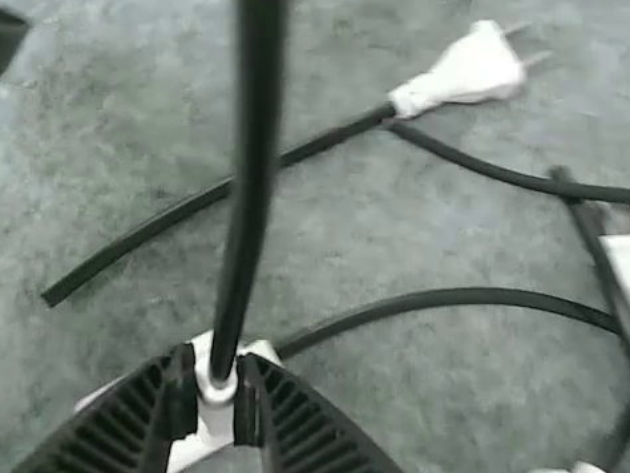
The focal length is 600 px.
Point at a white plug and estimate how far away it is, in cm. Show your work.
Pixel: (479, 68)
Endpoints: (445, 52), (485, 100)
Span in the image = sqrt((485 - 445)**2 + (100 - 52)**2) = 62 px
Actual span ~ 2.0 cm
Depth = focal length * actual span / span in the image = 600 * 2.0 / 62 = 19.4 cm
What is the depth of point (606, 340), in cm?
18.8
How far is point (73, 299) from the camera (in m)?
0.189
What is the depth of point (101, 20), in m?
0.207
